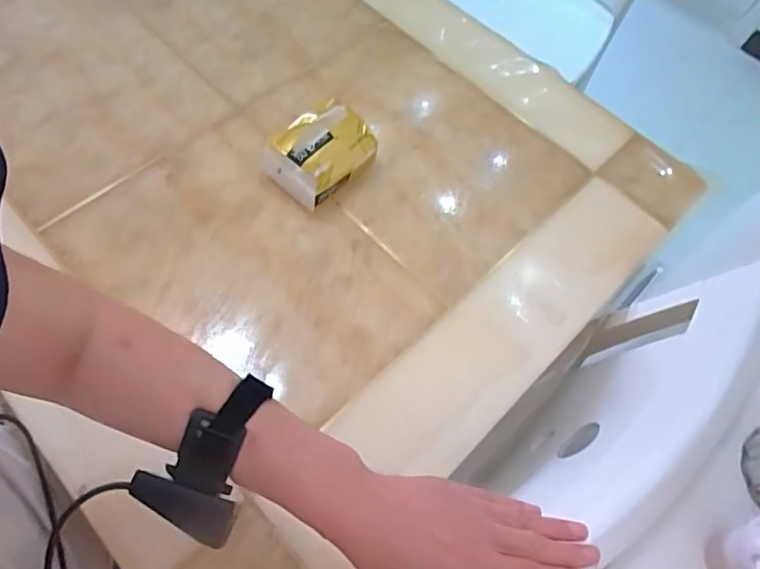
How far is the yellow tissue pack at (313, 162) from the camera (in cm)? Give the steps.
Edge pixels: (278, 185), (362, 118)
Actual size ≈ 13.7 cm
Size in the image = √((362 - 278)² + (185 - 118)²) = 107 px
Focal length ≈ 560 px
Depth = focal length · actual size / size in the image = 560 · 13.7 / 107 = 71.7 cm
